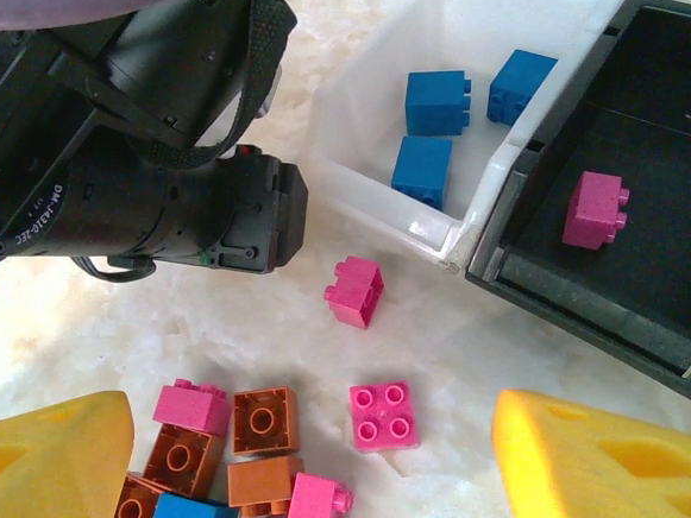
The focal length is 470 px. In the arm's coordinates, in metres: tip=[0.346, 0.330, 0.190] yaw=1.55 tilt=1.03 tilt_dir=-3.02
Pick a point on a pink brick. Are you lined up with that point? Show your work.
Pink brick: at (383, 408)
Where the gripper would land if it went straight down: (395, 484)
Gap right in the image ≈ -0.001 m
Gap up in the image ≈ 0.034 m
Image right, in the arm's axes = (cos(yaw), sin(yaw)) = (cos(1.55), sin(1.55)) = (0.021, 1.000)
Image up, in the arm's axes = (-sin(yaw), cos(yaw)) = (-1.000, 0.021)
Move = gap right × image right + gap up × image up = -0.001 × (0.021, 1.000) + 0.034 × (-1.000, 0.021) = (-0.034, 0.000) m
Target = tip + move = (0.346, 0.330) + (-0.034, 0.000) = (0.312, 0.330) m
Distance to move = √((-0.034)² + 0.000²) = 0.034 m
Lined up (within 0.02 m)? 0.034 ≥ 0.02, so no
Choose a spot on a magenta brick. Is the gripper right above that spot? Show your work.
Magenta brick: at (594, 215)
Where the gripper would land if it went straight down: (395, 484)
Gap right in the image ≈ 0.121 m
Gap up in the image ≈ 0.122 m
Image right, in the arm's axes = (cos(yaw), sin(yaw)) = (cos(1.55), sin(1.55)) = (0.021, 1.000)
Image up, in the arm's axes = (-sin(yaw), cos(yaw)) = (-1.000, 0.021)
Move = gap right × image right + gap up × image up = 0.121 × (0.021, 1.000) + 0.122 × (-1.000, 0.021) = (-0.119, 0.124) m
Target = tip + move = (0.346, 0.330) + (-0.119, 0.124) = (0.227, 0.454) m
Distance to move = √((-0.119)² + 0.124²) = 0.172 m
Lined up (within 0.02 m)? 0.172 ≥ 0.02, so no
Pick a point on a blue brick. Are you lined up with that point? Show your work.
Blue brick: at (526, 69)
Where the gripper would land if it went straight down: (395, 484)
Gap right in the image ≈ 0.115 m
Gap up in the image ≈ 0.237 m
Image right, in the arm's axes = (cos(yaw), sin(yaw)) = (cos(1.55), sin(1.55)) = (0.021, 1.000)
Image up, in the arm's axes = (-sin(yaw), cos(yaw)) = (-1.000, 0.021)
Move = gap right × image right + gap up × image up = 0.115 × (0.021, 1.000) + 0.237 × (-1.000, 0.021) = (-0.235, 0.120) m
Target = tip + move = (0.346, 0.330) + (-0.235, 0.120) = (0.111, 0.450) m
Distance to move = √((-0.235)² + 0.120²) = 0.264 m
Lined up (within 0.02 m)? 0.264 ≥ 0.02, so no
